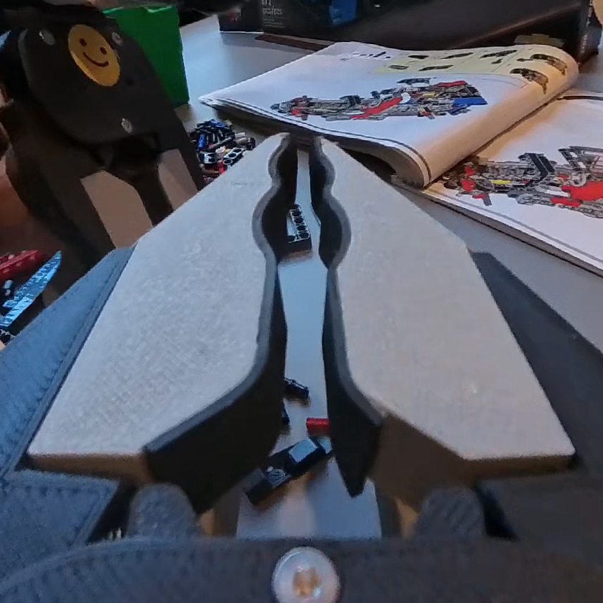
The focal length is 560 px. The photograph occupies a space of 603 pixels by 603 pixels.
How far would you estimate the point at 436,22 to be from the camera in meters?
0.51

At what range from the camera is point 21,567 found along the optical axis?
6.0 cm

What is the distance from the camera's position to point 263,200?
0.350 ft

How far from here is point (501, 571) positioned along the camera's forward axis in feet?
0.18

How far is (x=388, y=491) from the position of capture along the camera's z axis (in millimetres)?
80

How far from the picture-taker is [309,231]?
0.34 meters

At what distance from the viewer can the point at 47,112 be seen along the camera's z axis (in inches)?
7.14

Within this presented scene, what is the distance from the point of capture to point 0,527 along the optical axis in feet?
0.21
